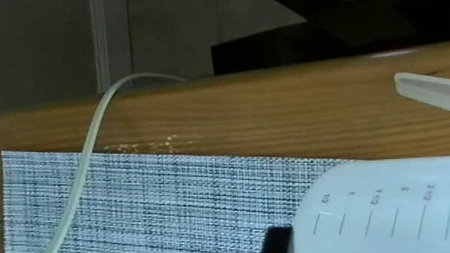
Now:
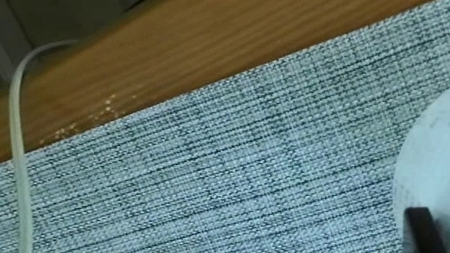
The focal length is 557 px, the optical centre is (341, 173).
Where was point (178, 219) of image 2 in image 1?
[184, 251]
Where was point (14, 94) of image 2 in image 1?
[103, 103]
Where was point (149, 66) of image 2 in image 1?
[211, 124]
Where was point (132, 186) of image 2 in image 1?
[159, 210]
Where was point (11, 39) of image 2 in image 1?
[119, 30]
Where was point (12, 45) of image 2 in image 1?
[117, 34]
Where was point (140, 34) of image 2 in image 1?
[214, 98]
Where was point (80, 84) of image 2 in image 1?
[153, 117]
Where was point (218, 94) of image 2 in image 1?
[253, 167]
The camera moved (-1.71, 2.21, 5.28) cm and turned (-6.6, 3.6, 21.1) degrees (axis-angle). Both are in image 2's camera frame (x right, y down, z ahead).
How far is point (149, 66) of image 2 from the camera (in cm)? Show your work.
Match in image 1: (211, 124)
Lens distortion: small
Corrected for the turn = (211, 124) rotated by (6.6, -3.6, -21.1) degrees = (151, 117)
Disparity in y = 117 − 66 = 51 px
Pixels from centre = 117 − 173 = -56 px
Depth = (focal length × move down − pixels from centre × move ahead) / disparity = (557 × 2.21 − (-56) × 5.28) / 51 = (1230.97 − (-295.68)) / 51 = 1526.65 / 51 = 29.9 cm
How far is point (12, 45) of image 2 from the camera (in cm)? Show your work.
Match in image 1: (117, 34)
Lens distortion: small
Corrected for the turn = (117, 34) rotated by (6.6, -3.6, -21.1) degrees = (19, 63)
Disparity in y = 63 − 45 = 18 px
Pixels from centre = 63 − 173 = -110 px
Depth = (focal length × move down − pixels from centre × move ahead) / disparity = (557 × 2.21 − (-110) × 5.28) / 18 = (1230.97 − (-580.8)) / 18 = 1811.77 / 18 = 100.7 cm
